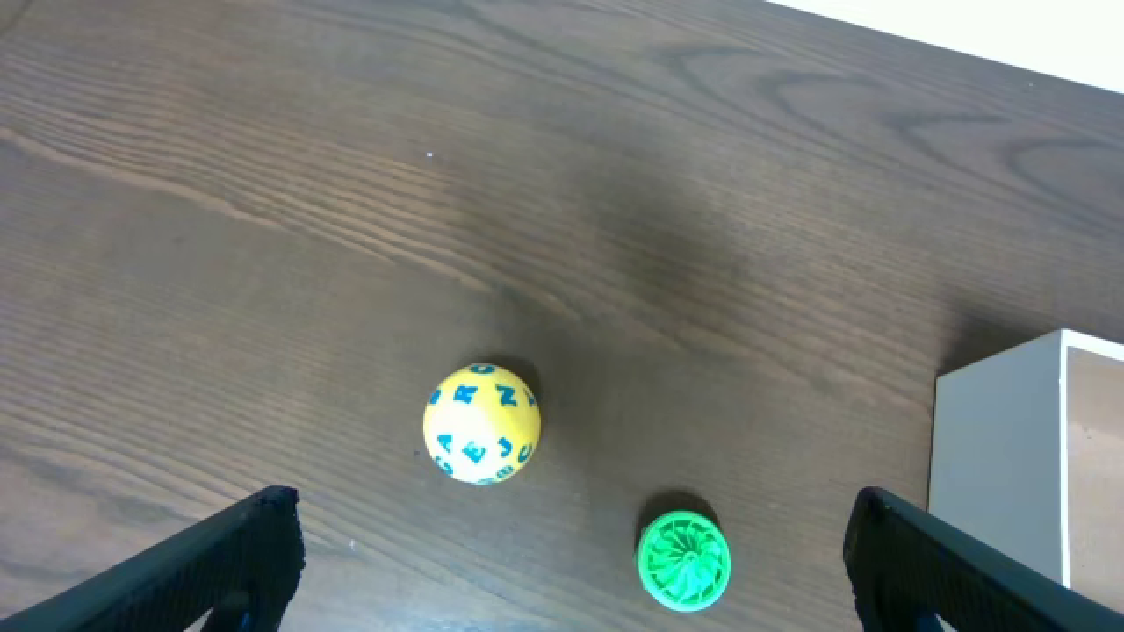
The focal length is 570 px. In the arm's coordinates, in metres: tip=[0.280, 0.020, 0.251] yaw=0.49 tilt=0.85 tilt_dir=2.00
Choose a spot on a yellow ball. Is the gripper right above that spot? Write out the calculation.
Yellow ball: at (482, 427)
Where the gripper would land: (530, 544)
Error right in the image: about -0.029 m
Error up in the image: about 0.055 m
Image right, in the arm's axes = (cos(yaw), sin(yaw)) = (cos(0.49), sin(0.49)) = (0.882, 0.471)
Image up, in the arm's axes = (-sin(yaw), cos(yaw)) = (-0.471, 0.882)
Move = error right * image right + error up * image up = -0.029 * (0.882, 0.471) + 0.055 * (-0.471, 0.882) = (-0.051, 0.035) m
Goal = tip + move = (0.280, 0.020) + (-0.051, 0.035) = (0.229, 0.055) m
Distance to move = sqrt((-0.051)^2 + 0.035^2) = 0.062 m
Lined up (within 0.02 m)? 0.062 >= 0.02, so no
